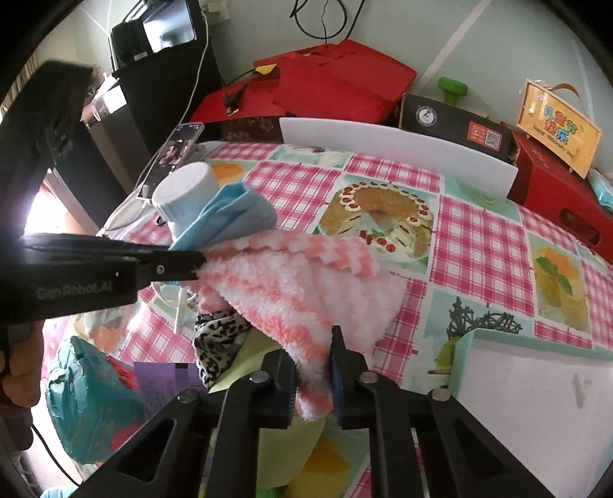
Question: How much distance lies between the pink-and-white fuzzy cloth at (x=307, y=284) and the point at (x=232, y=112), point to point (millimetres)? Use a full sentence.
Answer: The segment joining the pink-and-white fuzzy cloth at (x=307, y=284) and the point at (x=232, y=112) has a length of 486 millimetres.

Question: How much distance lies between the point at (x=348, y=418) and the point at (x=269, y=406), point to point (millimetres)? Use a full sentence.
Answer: The segment joining the point at (x=348, y=418) and the point at (x=269, y=406) has a length of 27 millimetres.

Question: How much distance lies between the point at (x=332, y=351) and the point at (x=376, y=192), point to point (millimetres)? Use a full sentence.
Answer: The segment joining the point at (x=332, y=351) and the point at (x=376, y=192) has a length of 208 millimetres.

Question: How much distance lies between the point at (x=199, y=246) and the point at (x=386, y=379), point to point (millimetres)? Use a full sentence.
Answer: The segment joining the point at (x=199, y=246) and the point at (x=386, y=379) has a length of 127 millimetres.

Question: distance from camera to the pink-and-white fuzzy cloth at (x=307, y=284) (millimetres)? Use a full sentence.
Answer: From the viewpoint of this photo, the pink-and-white fuzzy cloth at (x=307, y=284) is 128 millimetres away.

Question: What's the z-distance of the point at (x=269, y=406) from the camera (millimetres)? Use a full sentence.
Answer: The point at (x=269, y=406) is at a depth of 69 millimetres.

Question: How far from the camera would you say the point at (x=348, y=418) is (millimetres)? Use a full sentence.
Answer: The z-distance from the camera to the point at (x=348, y=418) is 65 millimetres.

